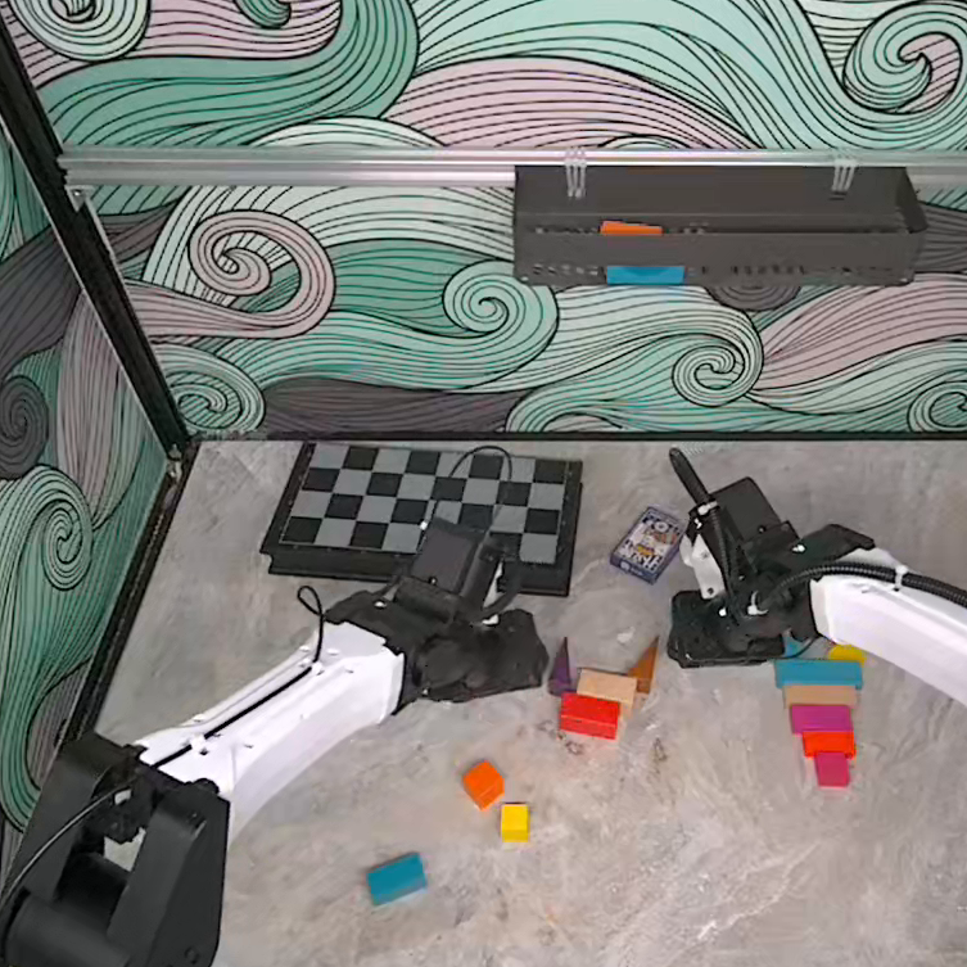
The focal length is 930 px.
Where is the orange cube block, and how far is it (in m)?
(484, 785), 0.901 m
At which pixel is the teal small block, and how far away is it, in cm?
(407, 875), 85.7 cm
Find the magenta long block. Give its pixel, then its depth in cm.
(805, 717), 97.9 cm
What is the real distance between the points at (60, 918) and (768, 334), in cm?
96.3
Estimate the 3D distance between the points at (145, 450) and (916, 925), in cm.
104.6
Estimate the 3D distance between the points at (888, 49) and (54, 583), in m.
1.012
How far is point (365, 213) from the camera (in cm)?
103.4
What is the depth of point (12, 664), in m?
0.924
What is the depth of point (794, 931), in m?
0.842
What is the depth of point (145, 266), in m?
1.079
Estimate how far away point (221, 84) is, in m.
0.918
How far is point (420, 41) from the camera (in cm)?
89.2
